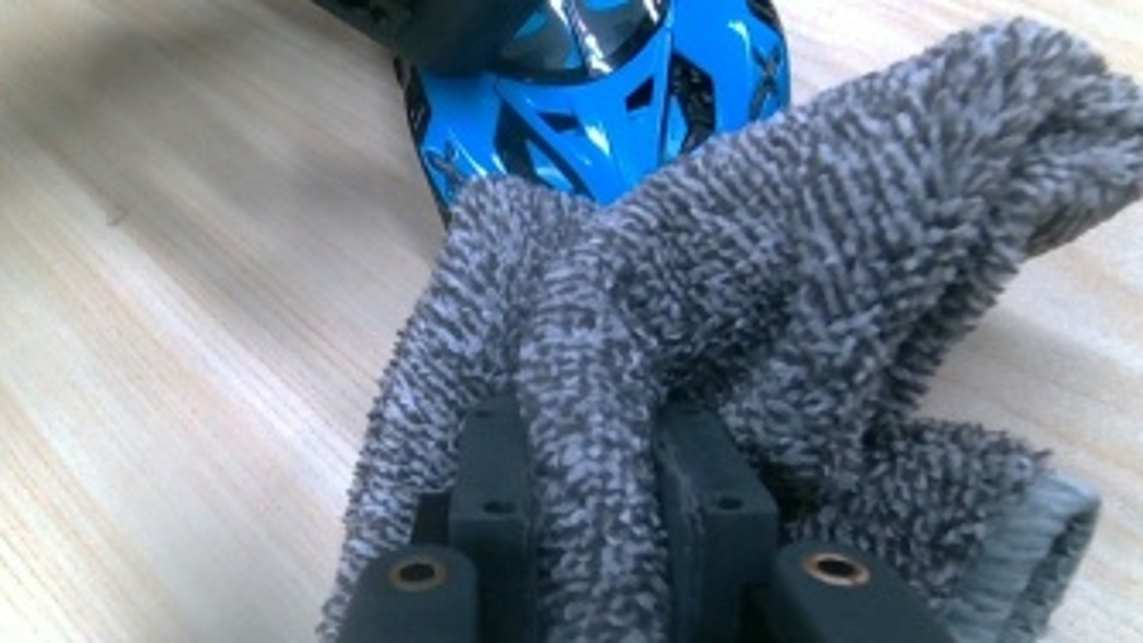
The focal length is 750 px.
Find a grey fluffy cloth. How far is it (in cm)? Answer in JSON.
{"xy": [775, 285], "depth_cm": 8.3}
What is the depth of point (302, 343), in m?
0.15
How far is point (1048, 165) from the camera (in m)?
0.08
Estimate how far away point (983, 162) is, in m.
0.07
